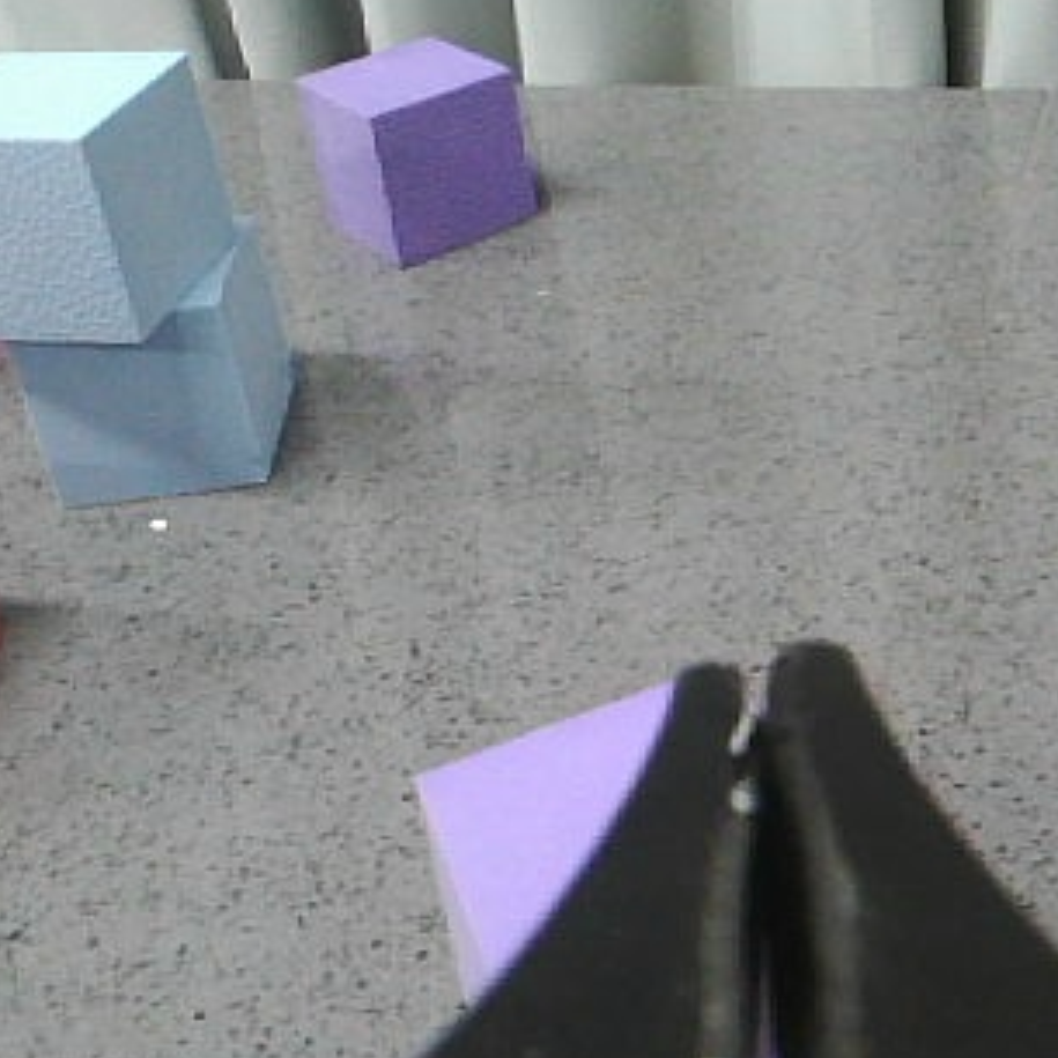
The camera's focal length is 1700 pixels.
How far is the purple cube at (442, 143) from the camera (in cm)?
63.0
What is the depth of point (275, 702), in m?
0.416
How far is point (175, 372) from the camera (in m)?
0.479
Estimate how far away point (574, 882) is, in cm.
8.5
